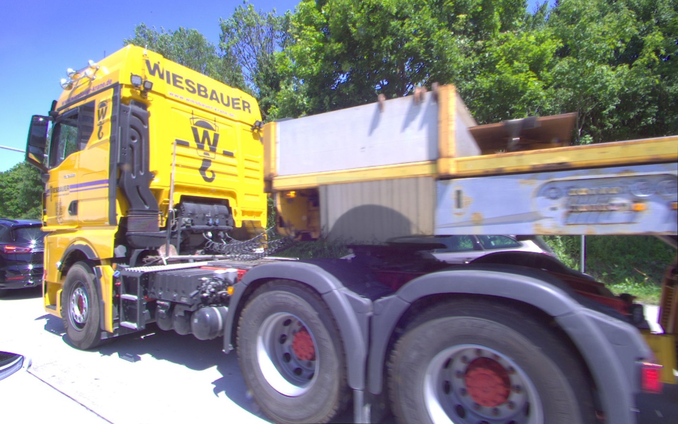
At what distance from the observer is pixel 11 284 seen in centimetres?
689

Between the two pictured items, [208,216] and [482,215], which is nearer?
[482,215]

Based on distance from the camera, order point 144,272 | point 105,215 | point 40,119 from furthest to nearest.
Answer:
point 40,119 > point 105,215 > point 144,272

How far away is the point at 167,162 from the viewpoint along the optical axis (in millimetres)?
4427

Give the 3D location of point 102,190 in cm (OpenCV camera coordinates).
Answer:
(-278, -32, 408)

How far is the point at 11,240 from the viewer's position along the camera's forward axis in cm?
718

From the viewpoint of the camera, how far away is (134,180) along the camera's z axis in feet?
13.3

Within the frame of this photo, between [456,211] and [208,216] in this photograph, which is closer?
[456,211]

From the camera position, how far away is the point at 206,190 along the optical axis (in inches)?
197

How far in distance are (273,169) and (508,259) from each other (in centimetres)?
242

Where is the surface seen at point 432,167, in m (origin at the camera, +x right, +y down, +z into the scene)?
(0.52, -0.28, 1.97)

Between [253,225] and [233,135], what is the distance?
1490 millimetres

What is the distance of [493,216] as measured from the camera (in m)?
2.04

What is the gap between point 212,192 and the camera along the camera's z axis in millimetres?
5080

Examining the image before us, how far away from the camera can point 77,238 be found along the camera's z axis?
4.34 meters

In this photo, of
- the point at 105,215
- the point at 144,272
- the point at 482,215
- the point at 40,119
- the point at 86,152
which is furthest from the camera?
the point at 40,119

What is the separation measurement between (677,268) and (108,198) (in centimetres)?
590

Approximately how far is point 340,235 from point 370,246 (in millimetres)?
403

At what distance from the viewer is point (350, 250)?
283 cm

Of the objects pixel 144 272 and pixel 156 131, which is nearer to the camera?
pixel 144 272

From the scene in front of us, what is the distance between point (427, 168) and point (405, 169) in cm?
16

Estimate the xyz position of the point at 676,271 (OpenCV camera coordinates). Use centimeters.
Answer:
(312, 47, 321)

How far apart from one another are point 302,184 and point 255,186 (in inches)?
138
